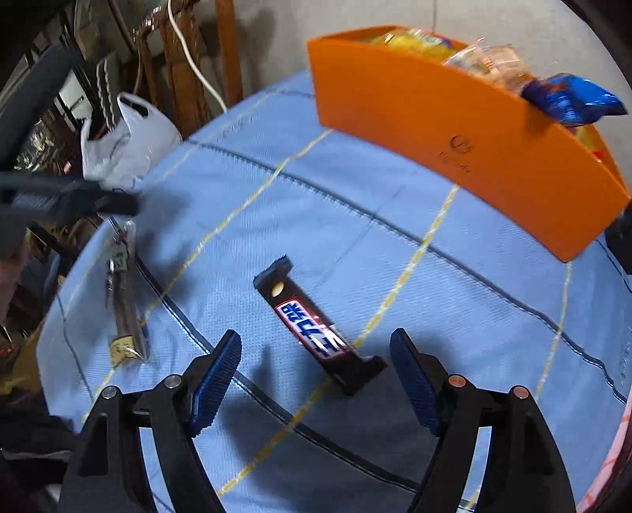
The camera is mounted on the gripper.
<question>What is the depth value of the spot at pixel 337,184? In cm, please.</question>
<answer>about 21.1 cm</answer>
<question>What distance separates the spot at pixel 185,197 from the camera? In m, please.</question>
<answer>about 0.232 m</answer>
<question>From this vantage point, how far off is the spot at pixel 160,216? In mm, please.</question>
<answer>about 227 mm</answer>
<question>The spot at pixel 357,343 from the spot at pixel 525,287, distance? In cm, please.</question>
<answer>about 15.5 cm</answer>
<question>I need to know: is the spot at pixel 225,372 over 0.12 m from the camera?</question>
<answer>nope</answer>
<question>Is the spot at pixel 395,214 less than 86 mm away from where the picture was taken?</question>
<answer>nope</answer>
